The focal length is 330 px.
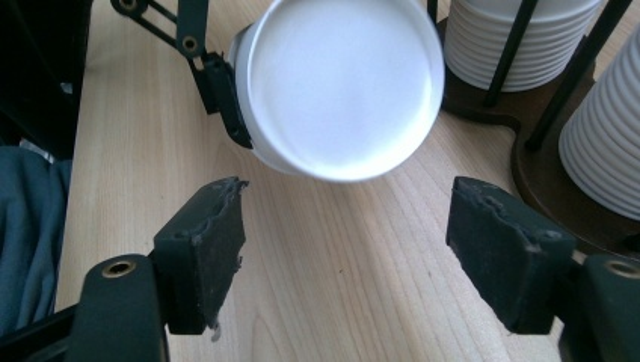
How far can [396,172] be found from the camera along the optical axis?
0.673 ft

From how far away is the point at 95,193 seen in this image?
24.6cm

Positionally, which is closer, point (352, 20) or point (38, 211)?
point (352, 20)

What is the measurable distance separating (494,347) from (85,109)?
36.2cm

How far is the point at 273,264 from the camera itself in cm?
19.1

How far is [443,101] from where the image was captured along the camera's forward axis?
0.216 metres

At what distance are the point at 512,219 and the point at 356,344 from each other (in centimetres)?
11.8

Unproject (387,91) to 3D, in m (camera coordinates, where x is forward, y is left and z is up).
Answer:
(0.117, -0.024, 0.032)

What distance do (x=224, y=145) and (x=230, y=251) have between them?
0.564 feet

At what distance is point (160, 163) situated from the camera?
0.248 m

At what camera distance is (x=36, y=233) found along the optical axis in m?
0.242

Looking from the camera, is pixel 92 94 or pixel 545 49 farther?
pixel 92 94

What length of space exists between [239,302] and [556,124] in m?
0.206

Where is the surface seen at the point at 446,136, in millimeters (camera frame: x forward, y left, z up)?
(211, -82, 28)

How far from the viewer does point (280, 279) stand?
7.32 inches

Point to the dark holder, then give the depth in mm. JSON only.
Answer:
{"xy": [545, 177], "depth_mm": 173}

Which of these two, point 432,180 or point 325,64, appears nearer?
point 325,64

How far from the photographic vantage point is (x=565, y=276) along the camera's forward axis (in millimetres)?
65
